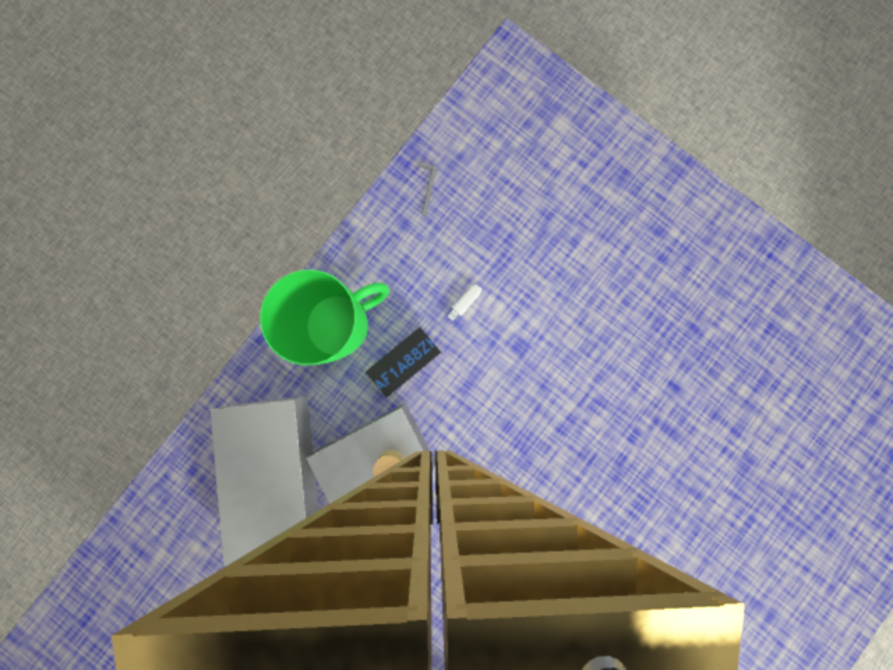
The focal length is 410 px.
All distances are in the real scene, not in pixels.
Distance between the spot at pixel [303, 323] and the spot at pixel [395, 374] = 12.9 centimetres
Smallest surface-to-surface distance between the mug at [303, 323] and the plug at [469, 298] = 7.7 centimetres
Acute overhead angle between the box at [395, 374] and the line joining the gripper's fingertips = 38 deg
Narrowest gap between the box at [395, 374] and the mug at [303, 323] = 2.6 centimetres
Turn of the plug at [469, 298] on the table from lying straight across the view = 48 deg
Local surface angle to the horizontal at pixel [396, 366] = 0 deg
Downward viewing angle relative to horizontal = 87 deg
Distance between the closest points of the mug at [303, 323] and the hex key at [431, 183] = 11.2 centimetres
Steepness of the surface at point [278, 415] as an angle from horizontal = 0 deg
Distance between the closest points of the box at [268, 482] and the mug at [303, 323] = 4.9 centimetres
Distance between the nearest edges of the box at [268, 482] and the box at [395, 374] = 8.1 centimetres
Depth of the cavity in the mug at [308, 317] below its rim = 10.7 centimetres
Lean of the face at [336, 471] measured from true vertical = 90 deg
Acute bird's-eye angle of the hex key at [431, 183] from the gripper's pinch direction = 76 deg
